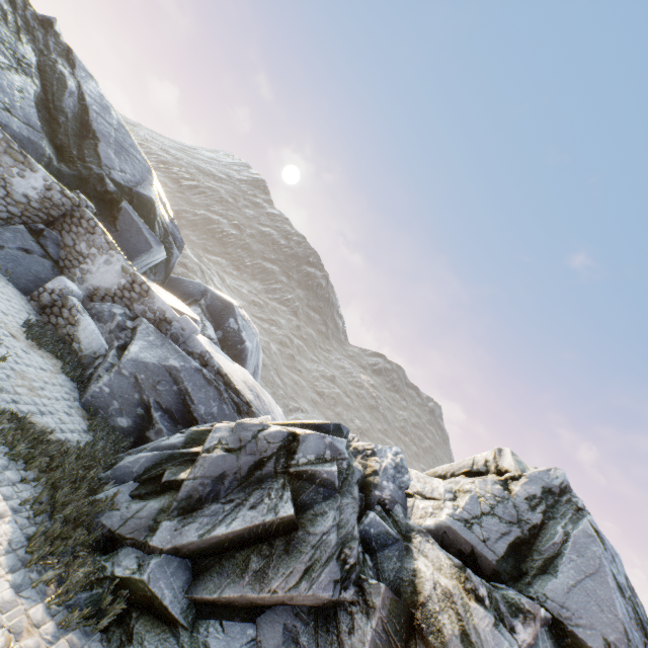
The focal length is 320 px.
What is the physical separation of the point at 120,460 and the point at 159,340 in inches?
148

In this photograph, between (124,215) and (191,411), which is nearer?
(191,411)

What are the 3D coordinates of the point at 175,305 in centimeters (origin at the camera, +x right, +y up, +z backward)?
(-710, 90, -1552)

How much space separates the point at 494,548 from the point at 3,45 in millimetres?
21841

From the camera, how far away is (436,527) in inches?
232

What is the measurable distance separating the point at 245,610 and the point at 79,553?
8.90 feet

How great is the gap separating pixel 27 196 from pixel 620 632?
56.5 ft

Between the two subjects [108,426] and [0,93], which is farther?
[0,93]

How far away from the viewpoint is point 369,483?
22.6 feet

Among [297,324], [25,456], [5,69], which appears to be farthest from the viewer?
[297,324]

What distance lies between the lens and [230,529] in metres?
5.33

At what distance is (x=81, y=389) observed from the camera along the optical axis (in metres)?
8.65

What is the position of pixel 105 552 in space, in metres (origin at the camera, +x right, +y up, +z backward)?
(-3.64, -3.81, -5.41)

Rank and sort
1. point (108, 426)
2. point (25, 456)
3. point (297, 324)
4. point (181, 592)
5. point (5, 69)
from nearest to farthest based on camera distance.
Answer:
1. point (181, 592)
2. point (25, 456)
3. point (108, 426)
4. point (5, 69)
5. point (297, 324)

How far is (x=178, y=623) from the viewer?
15.6ft

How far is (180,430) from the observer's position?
856cm

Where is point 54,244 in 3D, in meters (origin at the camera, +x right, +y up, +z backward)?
(-9.40, 2.77, -11.28)

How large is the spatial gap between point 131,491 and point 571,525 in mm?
8302

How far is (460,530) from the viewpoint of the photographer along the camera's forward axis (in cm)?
571

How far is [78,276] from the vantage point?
11234 millimetres

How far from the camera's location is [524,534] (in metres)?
5.73

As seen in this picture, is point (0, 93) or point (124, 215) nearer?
point (0, 93)

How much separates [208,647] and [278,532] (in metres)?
1.67
